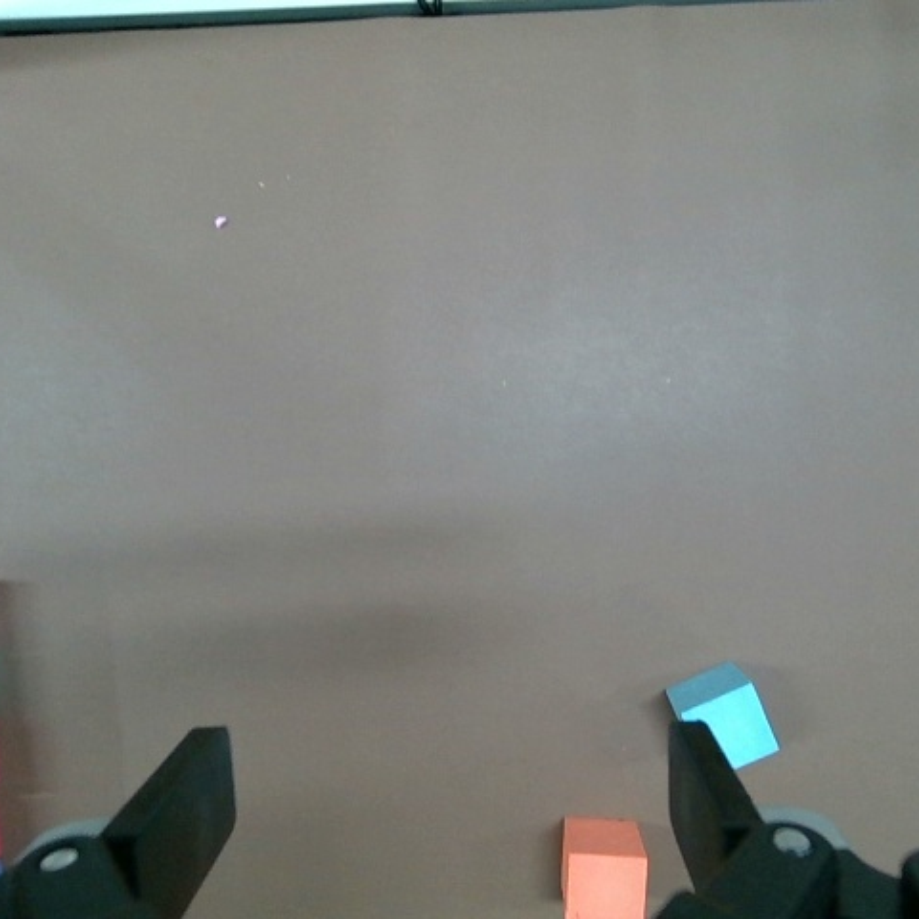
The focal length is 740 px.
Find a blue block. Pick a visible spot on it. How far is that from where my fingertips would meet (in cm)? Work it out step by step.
Where the fingertips would meet: pixel (453, 732), depth ≈ 16.4 cm
Blue block: pixel (717, 697), depth ≈ 57.4 cm
Forward = object depth - fingertip depth = 57.4 - 16.4 = 41.0 cm
Right of the fingertips ≈ 17.8 cm
Down from the fingertips ≈ 12.3 cm
Total distance = √(forward² + right² + down²) = √(41.0² + 17.8² + 12.3²) = 46.4 cm
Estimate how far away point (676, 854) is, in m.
0.637
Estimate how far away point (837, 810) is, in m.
0.635
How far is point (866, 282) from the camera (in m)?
0.616
